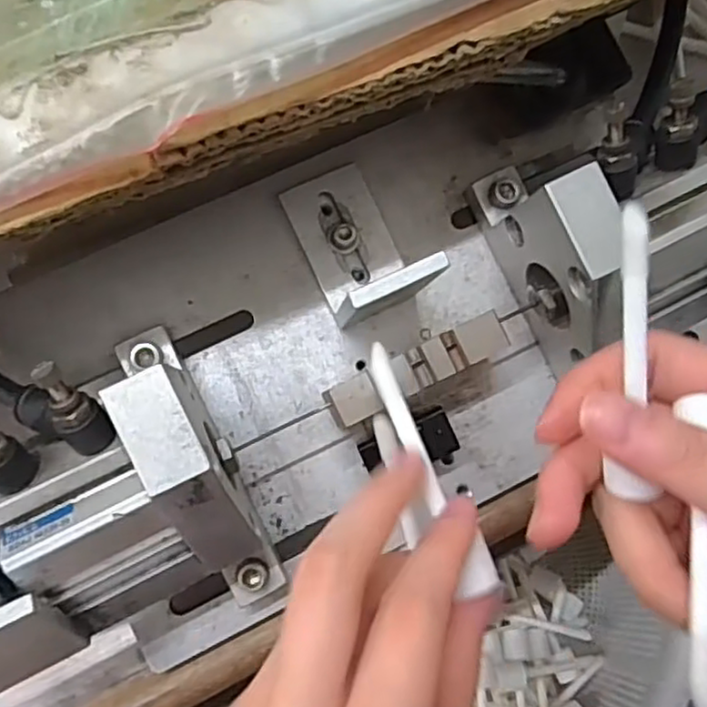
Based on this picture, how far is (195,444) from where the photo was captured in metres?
0.209

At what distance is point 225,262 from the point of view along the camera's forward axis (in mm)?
281

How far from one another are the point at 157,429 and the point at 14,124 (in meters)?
0.093

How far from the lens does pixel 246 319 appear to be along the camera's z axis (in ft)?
0.921

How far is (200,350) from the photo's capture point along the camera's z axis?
0.279 m

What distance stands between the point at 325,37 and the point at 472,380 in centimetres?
15.1

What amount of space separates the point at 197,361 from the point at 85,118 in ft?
0.373

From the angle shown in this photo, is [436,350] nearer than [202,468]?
No

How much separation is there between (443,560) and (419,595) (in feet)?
0.049

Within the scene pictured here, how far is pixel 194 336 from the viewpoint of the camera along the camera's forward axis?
0.278 metres

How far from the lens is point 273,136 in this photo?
20.2 centimetres

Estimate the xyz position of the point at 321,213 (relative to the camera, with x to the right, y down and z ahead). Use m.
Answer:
(-0.013, -0.057, 0.281)

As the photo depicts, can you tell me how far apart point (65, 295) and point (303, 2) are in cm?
14.5

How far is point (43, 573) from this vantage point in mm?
209

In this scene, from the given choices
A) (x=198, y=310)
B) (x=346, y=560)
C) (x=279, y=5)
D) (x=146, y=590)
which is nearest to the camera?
(x=346, y=560)

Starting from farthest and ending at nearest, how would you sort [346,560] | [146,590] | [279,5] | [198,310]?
1. [198,310]
2. [146,590]
3. [279,5]
4. [346,560]

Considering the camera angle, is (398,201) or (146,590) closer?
(146,590)

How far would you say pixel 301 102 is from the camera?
7.80 inches

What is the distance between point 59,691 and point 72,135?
22.2cm

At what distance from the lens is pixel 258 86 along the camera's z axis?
187 millimetres

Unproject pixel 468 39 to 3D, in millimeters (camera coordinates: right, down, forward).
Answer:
(34, -94, 207)

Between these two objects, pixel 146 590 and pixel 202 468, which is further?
pixel 146 590

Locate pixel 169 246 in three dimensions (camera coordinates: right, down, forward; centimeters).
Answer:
(-7.4, -4.3, 27.9)
